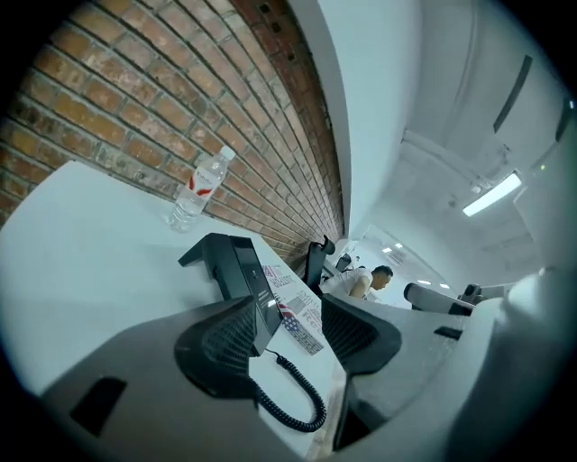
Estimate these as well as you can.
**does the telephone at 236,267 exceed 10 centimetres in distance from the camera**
Yes

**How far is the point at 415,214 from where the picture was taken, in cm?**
It's 230.8 centimetres away.

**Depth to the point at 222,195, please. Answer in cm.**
About 47.0 centimetres.

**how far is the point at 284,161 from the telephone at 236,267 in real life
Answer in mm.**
approx 527 millimetres

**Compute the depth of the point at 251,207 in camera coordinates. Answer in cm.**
It's about 61.6 centimetres away.

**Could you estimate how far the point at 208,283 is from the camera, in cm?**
Roughly 22.8 centimetres.

